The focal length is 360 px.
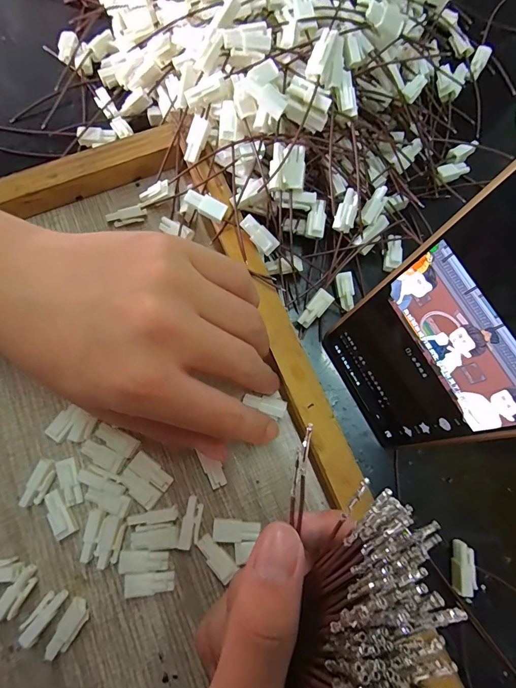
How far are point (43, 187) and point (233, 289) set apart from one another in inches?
6.24

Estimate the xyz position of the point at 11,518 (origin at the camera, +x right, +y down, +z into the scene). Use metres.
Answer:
(-0.137, 0.097, 0.202)

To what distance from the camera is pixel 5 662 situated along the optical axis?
0.610 ft

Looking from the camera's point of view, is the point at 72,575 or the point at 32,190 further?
the point at 32,190

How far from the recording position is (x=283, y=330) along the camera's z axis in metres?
0.211

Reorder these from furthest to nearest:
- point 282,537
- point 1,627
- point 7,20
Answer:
point 7,20 → point 1,627 → point 282,537

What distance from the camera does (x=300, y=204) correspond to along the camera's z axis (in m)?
0.225

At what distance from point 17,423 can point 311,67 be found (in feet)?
0.864

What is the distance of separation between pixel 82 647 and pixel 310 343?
0.205 metres

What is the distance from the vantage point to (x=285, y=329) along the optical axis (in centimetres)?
21.0

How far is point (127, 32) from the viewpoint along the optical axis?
27.0 centimetres

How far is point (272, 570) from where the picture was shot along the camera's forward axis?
0.393 feet

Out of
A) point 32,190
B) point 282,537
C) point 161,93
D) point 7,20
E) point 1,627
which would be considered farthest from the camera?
point 7,20

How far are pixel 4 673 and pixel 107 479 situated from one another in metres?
0.105

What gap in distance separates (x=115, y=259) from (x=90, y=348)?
0.039m

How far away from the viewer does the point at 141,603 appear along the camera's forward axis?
0.193 metres

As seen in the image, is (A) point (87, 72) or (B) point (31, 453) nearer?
(B) point (31, 453)

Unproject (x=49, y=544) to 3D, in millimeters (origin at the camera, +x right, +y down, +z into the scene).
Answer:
(-114, 110, 199)

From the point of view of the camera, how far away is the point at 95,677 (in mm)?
185

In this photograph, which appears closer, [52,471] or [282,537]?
[282,537]

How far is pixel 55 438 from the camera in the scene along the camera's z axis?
0.673ft

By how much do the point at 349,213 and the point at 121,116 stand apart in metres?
0.180

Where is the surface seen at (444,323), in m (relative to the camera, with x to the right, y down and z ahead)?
(0.074, -0.008, 0.145)
